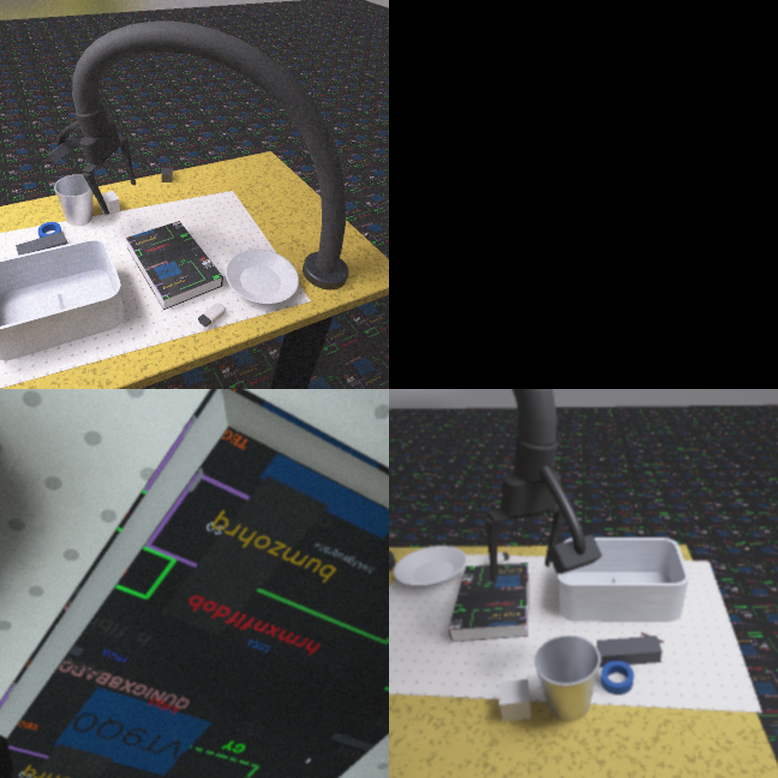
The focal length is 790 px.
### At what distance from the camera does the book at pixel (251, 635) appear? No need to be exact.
The camera is 26 centimeters from the book at pixel (251, 635).

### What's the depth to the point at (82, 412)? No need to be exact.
Around 23 centimeters.

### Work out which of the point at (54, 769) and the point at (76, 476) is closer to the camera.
Pretty sure it's the point at (76, 476).

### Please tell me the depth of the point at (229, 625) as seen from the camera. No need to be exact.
Roughly 25 centimeters.

